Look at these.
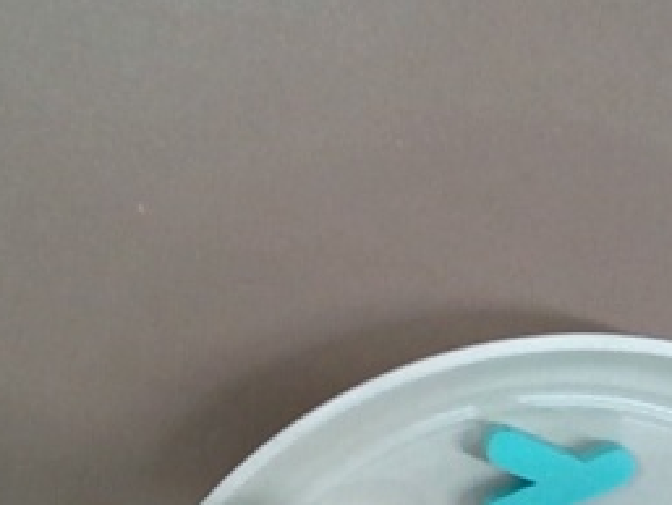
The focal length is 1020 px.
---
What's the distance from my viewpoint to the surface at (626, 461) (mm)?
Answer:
210 mm.
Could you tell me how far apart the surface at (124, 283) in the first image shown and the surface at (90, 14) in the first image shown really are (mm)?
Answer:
55 mm.
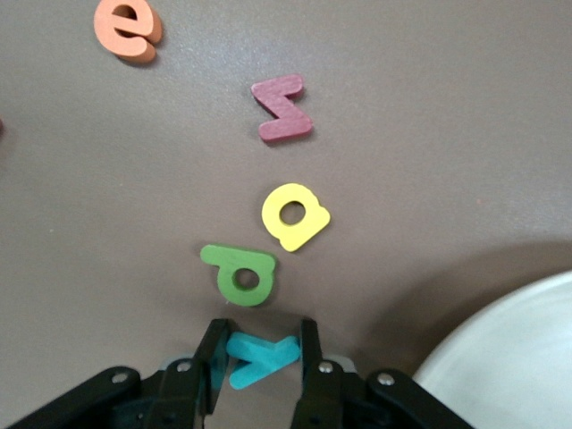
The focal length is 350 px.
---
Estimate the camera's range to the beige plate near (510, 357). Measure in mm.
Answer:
148 mm.
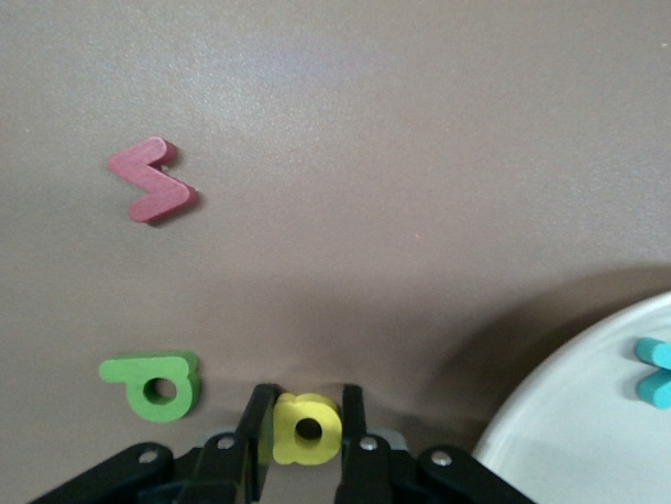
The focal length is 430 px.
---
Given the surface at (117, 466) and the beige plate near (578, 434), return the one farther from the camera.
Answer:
The beige plate near (578, 434).
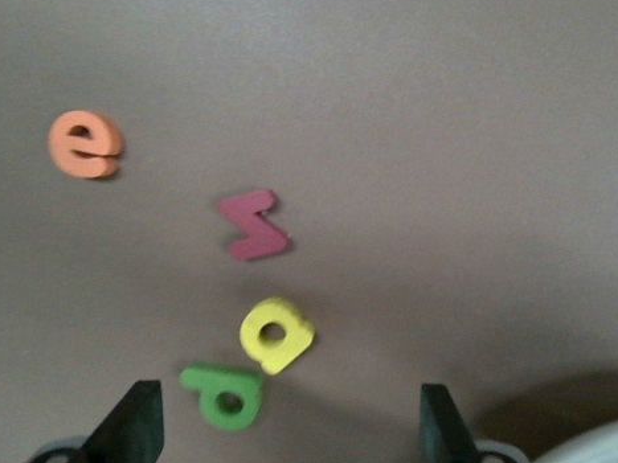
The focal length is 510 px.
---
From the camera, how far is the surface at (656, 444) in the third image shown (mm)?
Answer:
152 mm.
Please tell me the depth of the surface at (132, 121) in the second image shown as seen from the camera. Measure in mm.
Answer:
153 mm.
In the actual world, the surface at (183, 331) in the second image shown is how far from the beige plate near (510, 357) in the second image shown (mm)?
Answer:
145 mm.
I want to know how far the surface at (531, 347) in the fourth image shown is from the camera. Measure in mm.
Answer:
196 mm.
